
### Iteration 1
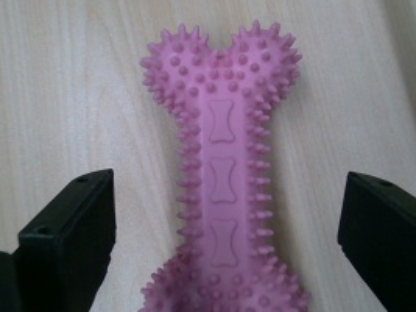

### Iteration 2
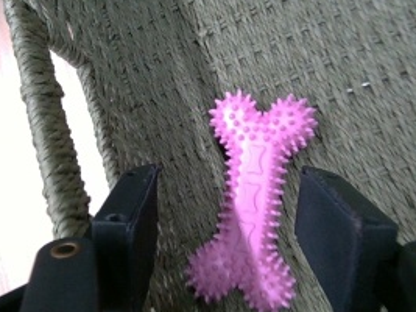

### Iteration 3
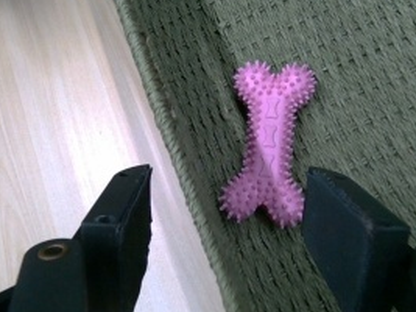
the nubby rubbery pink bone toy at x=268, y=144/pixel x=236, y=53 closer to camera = The nubby rubbery pink bone toy at x=268, y=144.
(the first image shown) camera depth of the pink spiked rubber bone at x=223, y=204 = 4.5 in.
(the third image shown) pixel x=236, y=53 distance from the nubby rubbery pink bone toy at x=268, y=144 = 3.7 in.
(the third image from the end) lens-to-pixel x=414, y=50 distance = 5.8 in.
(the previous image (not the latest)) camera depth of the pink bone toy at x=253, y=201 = 7.0 in.
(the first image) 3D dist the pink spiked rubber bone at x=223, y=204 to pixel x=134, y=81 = 2.9 in.
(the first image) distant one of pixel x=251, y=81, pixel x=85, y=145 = Pixel x=85, y=145.
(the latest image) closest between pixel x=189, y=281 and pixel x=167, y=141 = Pixel x=167, y=141.
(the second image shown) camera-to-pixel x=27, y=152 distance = 9.8 in.
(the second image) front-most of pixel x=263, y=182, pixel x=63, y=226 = Pixel x=63, y=226.
